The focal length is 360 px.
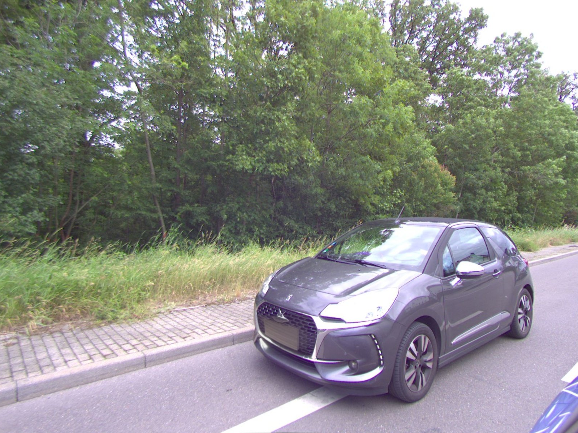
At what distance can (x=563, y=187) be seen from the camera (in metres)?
27.3

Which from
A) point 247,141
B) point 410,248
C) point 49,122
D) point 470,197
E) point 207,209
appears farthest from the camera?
point 470,197

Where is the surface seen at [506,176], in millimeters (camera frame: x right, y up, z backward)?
(16743, 2968, -27740)

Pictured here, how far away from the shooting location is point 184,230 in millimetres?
13258

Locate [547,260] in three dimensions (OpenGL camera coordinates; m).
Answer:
(8.60, -1.40, -12.03)

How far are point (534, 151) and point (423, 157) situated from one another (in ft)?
47.2

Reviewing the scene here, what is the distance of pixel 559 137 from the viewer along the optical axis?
1011 inches

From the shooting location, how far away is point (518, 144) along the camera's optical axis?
82.8ft

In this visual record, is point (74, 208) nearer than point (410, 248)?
No

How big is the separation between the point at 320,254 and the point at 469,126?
22.7 metres

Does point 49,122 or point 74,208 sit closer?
point 49,122

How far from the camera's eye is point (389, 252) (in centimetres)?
463

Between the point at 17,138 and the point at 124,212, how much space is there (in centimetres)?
406

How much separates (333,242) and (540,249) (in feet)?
47.1

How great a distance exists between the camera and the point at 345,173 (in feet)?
53.4

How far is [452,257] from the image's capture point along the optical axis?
395 centimetres

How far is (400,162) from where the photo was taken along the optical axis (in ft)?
58.8

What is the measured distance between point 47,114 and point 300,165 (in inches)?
300

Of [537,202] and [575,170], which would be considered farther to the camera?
[537,202]

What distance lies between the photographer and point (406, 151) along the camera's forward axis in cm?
1836

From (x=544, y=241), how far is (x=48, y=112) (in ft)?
65.8

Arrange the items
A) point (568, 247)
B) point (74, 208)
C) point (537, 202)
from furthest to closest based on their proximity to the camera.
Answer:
point (537, 202) → point (568, 247) → point (74, 208)

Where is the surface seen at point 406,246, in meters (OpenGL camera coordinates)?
(1.68, -0.42, -5.18)
